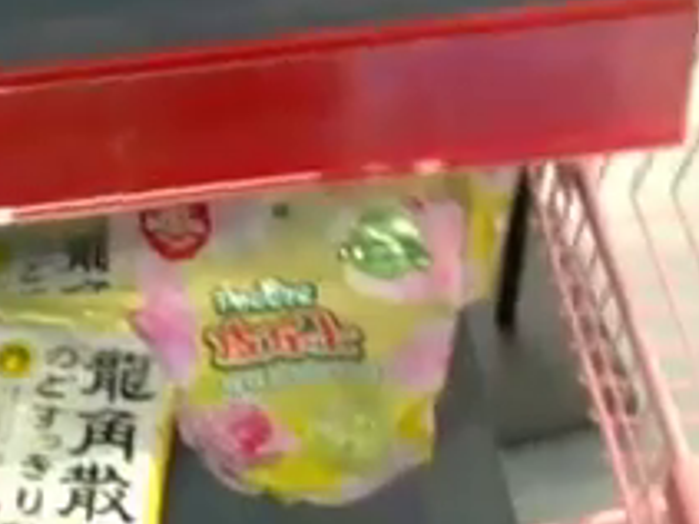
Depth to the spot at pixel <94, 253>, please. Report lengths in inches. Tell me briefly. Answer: 27.7 in.
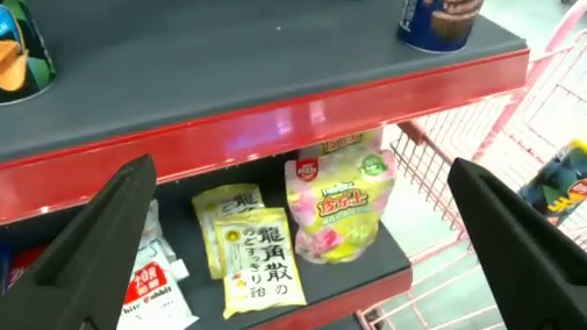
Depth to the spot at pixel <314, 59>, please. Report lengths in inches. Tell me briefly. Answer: 13.3 in.
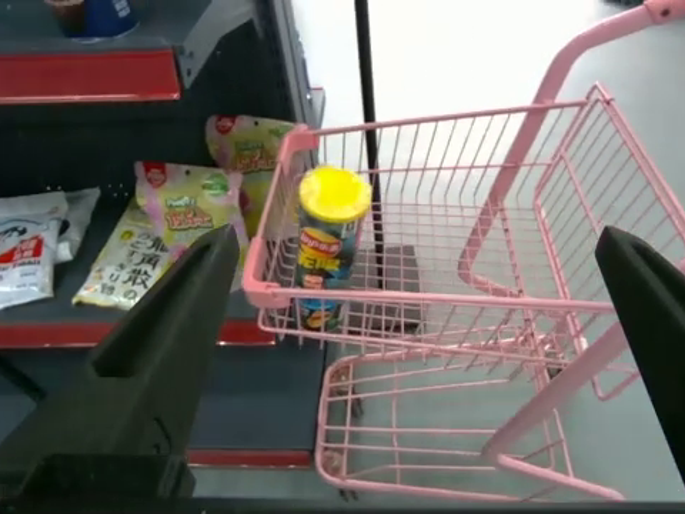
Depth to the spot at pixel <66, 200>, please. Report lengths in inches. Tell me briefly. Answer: 34.5 in.
